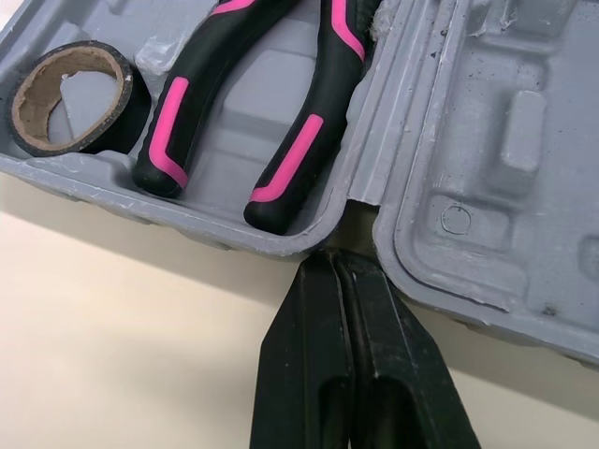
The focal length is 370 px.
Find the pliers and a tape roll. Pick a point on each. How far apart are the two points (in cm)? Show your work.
Pliers: at (236, 23), depth ≈ 11.3 cm
Tape roll: at (34, 98), depth ≈ 11.8 cm
Gap in the image plane ≈ 7.0 cm
Depth gap = 11.8 - 11.3 = 0.5 cm
Straight-line distance = √(gap in the image plane² + depth gap²) = √(7.0² + 0.5²) = 7.0 cm
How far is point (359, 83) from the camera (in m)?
0.103
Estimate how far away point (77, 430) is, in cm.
10.2
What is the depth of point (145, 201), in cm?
9.3
